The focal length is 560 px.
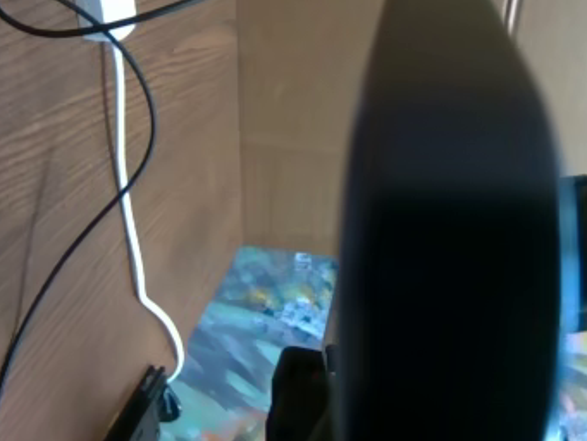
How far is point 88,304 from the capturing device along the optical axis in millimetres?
589

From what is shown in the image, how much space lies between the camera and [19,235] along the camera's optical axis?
476 millimetres

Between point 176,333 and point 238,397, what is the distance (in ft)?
1.95

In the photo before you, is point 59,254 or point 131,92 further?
point 131,92

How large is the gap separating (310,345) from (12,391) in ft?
2.59

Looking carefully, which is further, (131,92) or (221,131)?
(221,131)

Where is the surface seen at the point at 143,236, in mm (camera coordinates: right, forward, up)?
(-168, 689, -18)

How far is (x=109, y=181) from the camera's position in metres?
0.60

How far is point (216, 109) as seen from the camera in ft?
2.88

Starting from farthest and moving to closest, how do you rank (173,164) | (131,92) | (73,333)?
(173,164) > (131,92) > (73,333)

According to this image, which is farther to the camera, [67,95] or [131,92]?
[131,92]

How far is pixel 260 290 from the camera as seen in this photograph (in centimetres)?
118.4

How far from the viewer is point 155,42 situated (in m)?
0.66

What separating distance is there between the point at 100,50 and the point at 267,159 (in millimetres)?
507

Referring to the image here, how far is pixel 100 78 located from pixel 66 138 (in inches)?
2.92

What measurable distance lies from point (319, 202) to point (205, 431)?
688 millimetres

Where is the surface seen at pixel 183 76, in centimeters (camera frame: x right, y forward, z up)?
(-13.7, 74.3, 18.5)

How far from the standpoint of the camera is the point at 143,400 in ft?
2.33

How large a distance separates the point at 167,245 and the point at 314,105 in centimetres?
36.6

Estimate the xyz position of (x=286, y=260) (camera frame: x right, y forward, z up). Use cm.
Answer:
(-0.9, 113.7, -7.9)

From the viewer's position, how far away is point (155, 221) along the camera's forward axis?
0.72 meters

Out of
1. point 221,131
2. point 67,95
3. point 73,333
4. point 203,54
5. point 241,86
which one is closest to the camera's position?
point 67,95

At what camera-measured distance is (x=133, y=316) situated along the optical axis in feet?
2.26
